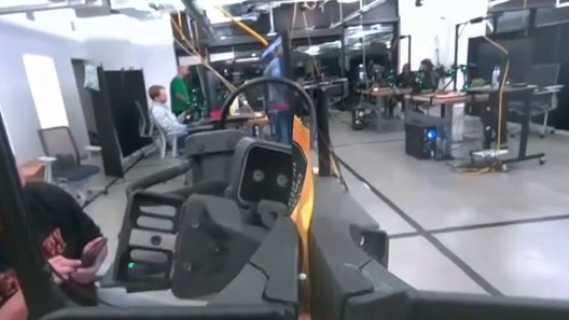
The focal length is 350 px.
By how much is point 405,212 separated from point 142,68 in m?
4.367

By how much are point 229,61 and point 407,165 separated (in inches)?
121.97

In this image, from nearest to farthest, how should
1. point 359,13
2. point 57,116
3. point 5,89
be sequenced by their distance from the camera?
point 5,89 < point 57,116 < point 359,13

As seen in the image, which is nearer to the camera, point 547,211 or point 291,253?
point 291,253

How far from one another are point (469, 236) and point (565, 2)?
4005mm

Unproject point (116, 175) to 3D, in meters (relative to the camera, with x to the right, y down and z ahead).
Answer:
(-2.404, 0.217, 4.842)

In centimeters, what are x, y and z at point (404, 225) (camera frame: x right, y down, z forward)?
(104.5, 57.8, 309.5)

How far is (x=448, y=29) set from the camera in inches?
216.22

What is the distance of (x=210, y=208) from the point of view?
19.2 cm

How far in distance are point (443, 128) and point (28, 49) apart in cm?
563.7

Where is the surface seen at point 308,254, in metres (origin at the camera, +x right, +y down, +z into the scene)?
(0.006, 0.024, 0.089)

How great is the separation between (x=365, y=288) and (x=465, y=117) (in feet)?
17.730

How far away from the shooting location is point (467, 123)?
4.906 m

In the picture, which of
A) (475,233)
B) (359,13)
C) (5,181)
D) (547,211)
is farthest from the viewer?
(359,13)

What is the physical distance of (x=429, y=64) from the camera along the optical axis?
538.4 cm

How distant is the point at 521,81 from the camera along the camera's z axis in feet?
15.109

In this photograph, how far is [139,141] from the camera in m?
5.369

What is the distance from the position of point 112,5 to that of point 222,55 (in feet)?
5.559

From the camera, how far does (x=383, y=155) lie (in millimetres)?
5292

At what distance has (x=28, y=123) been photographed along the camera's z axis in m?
4.290

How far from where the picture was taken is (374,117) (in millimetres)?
6291

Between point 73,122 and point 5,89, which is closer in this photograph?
point 5,89

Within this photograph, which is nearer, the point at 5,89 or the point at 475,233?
the point at 475,233
